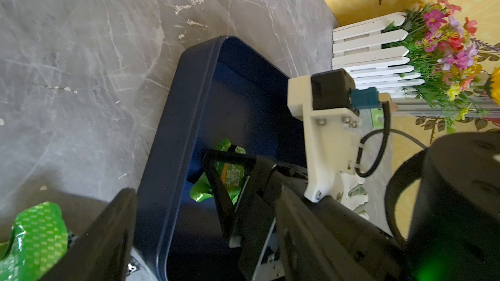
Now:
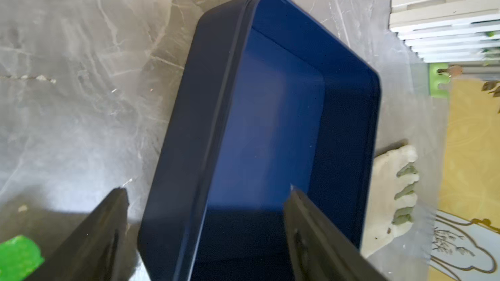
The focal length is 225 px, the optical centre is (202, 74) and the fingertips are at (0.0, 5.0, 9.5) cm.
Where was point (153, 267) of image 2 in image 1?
[141, 246]
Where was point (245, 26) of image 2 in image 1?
[213, 59]
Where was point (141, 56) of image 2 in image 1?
[138, 77]
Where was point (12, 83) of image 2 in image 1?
[47, 91]
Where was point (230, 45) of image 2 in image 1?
[204, 71]
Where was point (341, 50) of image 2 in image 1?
[286, 80]
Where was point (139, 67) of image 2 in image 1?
[136, 86]
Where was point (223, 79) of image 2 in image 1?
[199, 93]
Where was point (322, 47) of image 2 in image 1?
[273, 79]
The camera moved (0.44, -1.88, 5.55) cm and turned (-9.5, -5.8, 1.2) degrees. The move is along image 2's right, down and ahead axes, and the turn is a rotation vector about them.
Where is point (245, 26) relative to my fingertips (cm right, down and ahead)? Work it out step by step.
In image 1: (213, 59)
Lens distortion: small
Corrected for the turn = (213, 59) rotated by (9.5, 5.8, -1.2) degrees = (236, 20)
Disparity in x = 236 − 245 = -9 px, too small to triangulate
Depth ≈ 13.1 cm
Right of the camera = (x − centre x) × depth ÷ focal length = (245 − 202) × 13.1 ÷ 225 = 2.5 cm
Down from the camera = (y − centre y) × depth ÷ focal length = (26 − 74) × 13.1 ÷ 225 = -2.8 cm
From the fingertips = (right, down, depth) − fingertips = (2.5, -2.8, 13.1) − (0.0, 5.0, 9.5) = (2.5, -7.8, 3.6) cm
Between the fingers? no
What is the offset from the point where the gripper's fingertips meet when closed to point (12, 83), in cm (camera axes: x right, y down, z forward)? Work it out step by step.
In image 1: (47, 91)
Lens distortion: small
Corrected for the turn = (47, 91) rotated by (9.5, 5.8, -1.2) degrees = (78, 57)
Disparity in x = 78 − 12 = 66 px
Pixels from centre = 78 − 202 = -124 px
Depth = (focal length × move right − pixels from centre × move ahead) ÷ disparity = (225 × 0.44 − (-124) × 5.55) ÷ 66 = (99 − (-688.2)) ÷ 66 = 787.2 ÷ 66 = 11.9 cm
Right of the camera = (x − centre x) × depth ÷ focal length = (12 − 202) × 11.9 ÷ 225 = -10.0 cm
Down from the camera = (y − centre y) × depth ÷ focal length = (83 − 74) × 11.9 ÷ 225 = 0.5 cm
From the fingertips = (right, down, depth) − fingertips = (-10.0, 0.5, 11.9) − (0.0, 5.0, 9.5) = (-10.0, -4.5, 2.4) cm
Between the fingers? no
